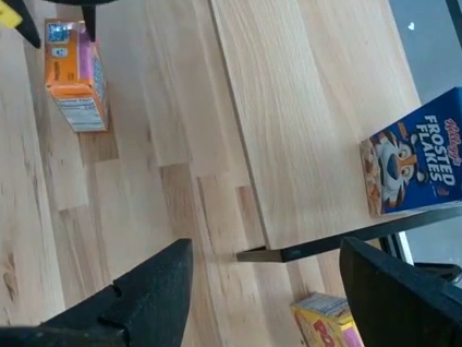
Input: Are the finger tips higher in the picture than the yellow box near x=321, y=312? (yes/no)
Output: Yes.
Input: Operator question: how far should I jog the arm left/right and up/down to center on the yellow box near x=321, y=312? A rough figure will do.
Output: 8 cm to the right; 19 cm down.
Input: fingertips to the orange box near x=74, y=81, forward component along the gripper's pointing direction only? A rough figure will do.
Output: 24 cm.
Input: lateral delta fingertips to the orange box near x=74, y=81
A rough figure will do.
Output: 16 cm to the left.
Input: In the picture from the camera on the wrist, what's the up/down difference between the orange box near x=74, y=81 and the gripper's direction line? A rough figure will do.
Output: 4 cm up.
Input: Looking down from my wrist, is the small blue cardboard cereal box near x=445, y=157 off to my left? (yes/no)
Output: No.
